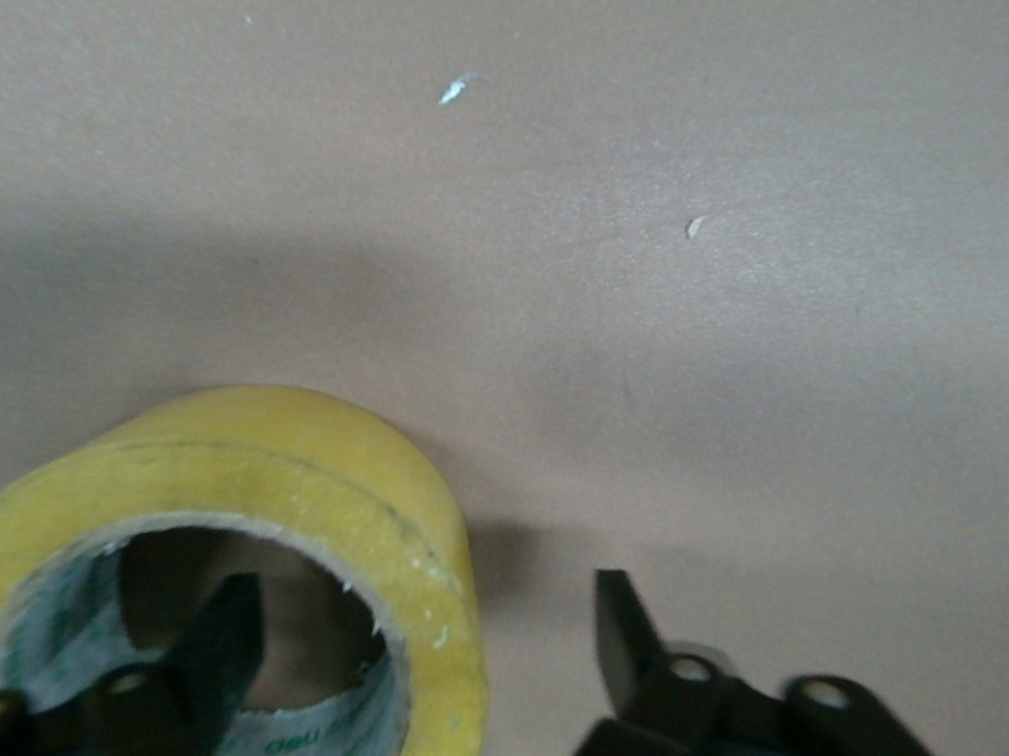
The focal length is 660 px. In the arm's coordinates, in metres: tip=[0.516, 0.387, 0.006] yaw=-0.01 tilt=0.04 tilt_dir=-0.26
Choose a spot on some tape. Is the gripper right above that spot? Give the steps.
Tape: pixel (285, 467)
Going straight down, the gripper lands at: (428, 590)
Error right in the image ≈ -0.023 m
Error up in the image ≈ 0.046 m
Image right, in the arm's axes = (cos(yaw), sin(yaw)) = (cos(-0.01), sin(-0.01)) = (1.000, -0.010)
Image up, in the arm's axes = (-sin(yaw), cos(yaw)) = (0.010, 1.000)
Move = error right × image right + error up × image up = -0.023 × (1.000, -0.010) + 0.046 × (0.010, 1.000) = (-0.023, 0.046) m
Goal = tip + move = (0.516, 0.387) + (-0.023, 0.046) = (0.493, 0.433) m
Distance to move = √((-0.023)² + 0.046²) = 0.051 m
Lined up (within 0.02 m)? 0.051 ≥ 0.02, so no
